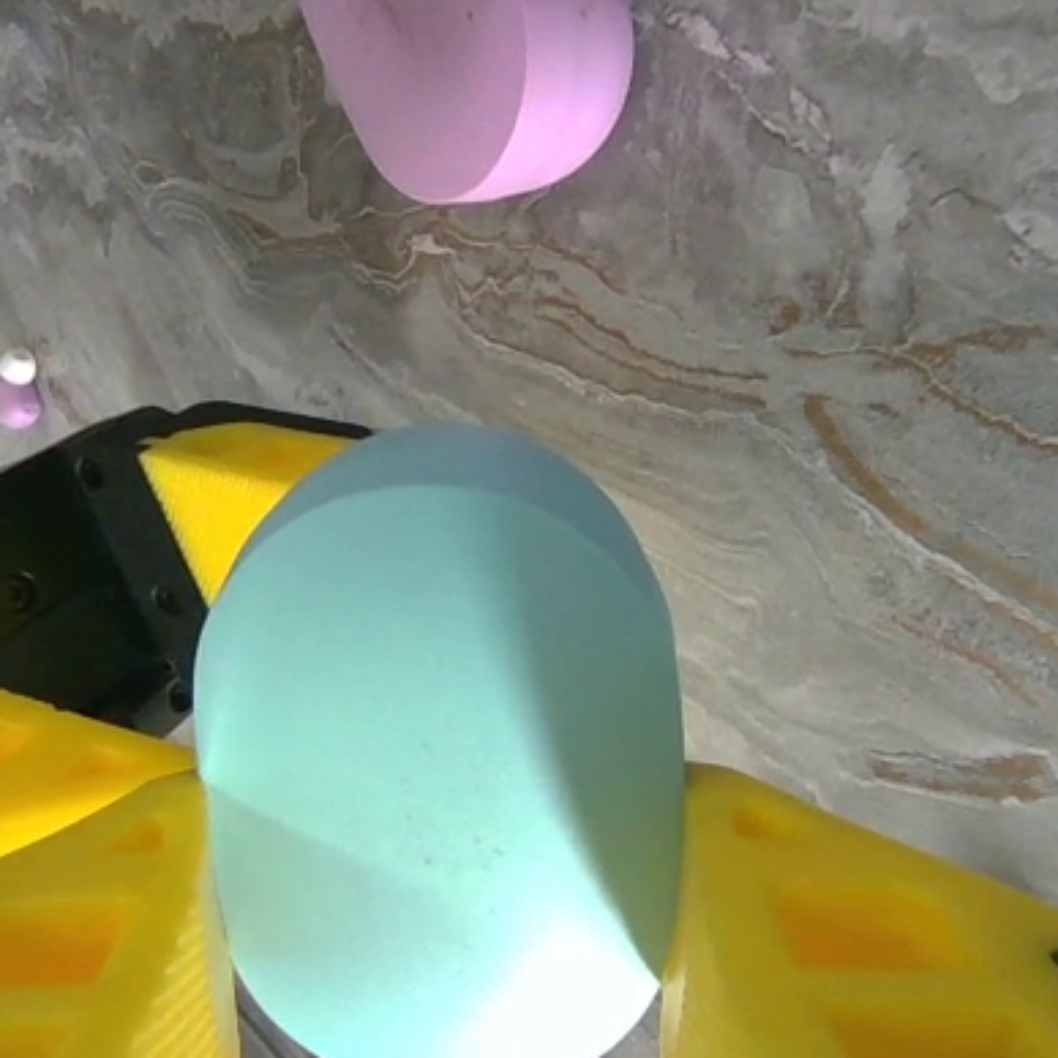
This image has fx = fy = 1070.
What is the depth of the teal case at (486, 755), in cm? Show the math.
True size ≈ 3.9 cm
Edge pixels: (197, 755), (683, 755)
Size in pixels = 683 - 197 = 486 px
Depth = focal length × true size / size in pixels = 1070 × 3.9 / 486 = 8.6 cm
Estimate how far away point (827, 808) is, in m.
0.15
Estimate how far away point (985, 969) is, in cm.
6.1
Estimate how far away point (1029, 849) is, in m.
0.13
